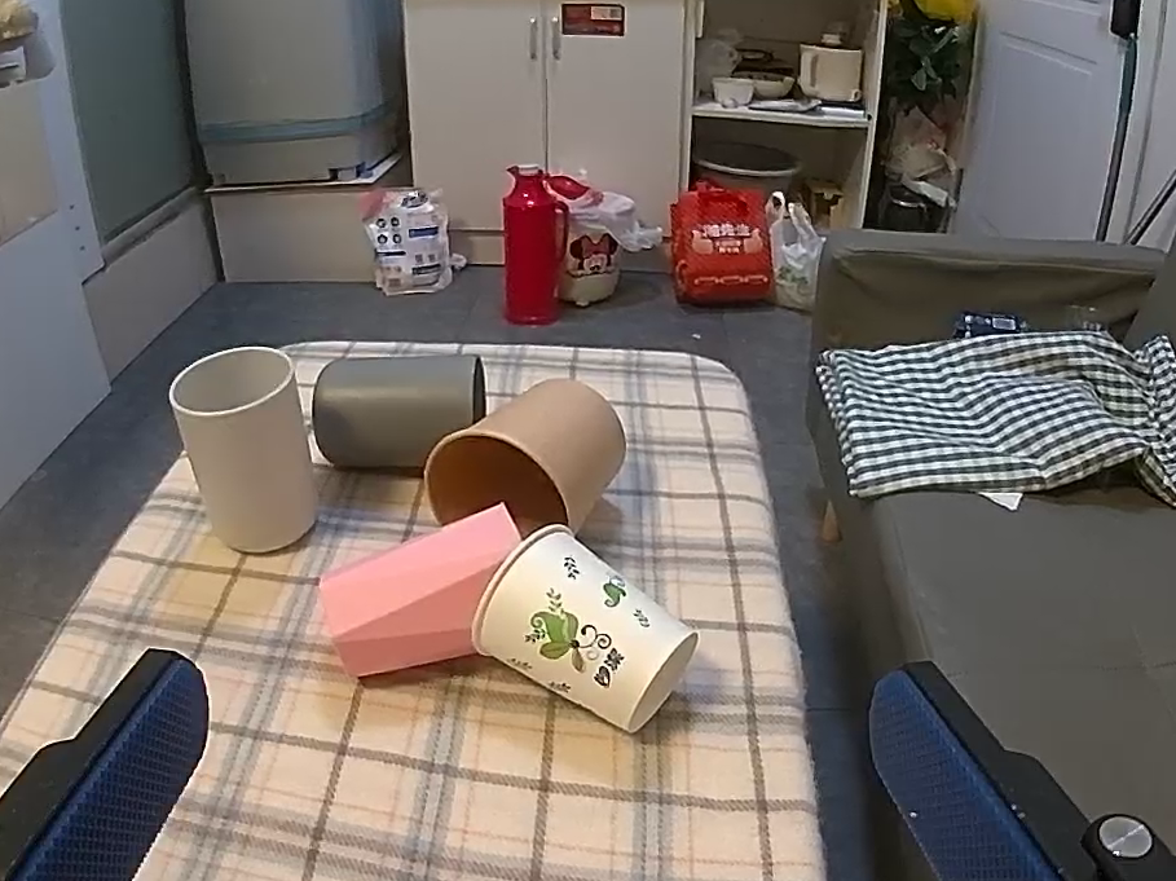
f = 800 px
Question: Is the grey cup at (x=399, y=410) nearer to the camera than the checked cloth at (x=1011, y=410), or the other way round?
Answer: The grey cup is closer to the camera.

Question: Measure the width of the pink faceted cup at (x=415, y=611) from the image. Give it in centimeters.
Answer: I'd estimate 5.8 centimeters.

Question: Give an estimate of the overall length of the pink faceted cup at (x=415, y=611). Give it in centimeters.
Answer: 8.2 centimeters or so.

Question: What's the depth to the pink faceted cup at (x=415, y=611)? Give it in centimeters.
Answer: It's roughly 35.1 centimeters from the lens.

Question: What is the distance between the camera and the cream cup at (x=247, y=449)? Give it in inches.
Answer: It's roughly 15.9 inches from the lens.

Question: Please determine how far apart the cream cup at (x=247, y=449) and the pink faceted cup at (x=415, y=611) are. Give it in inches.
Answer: Estimated: 5.3 inches.

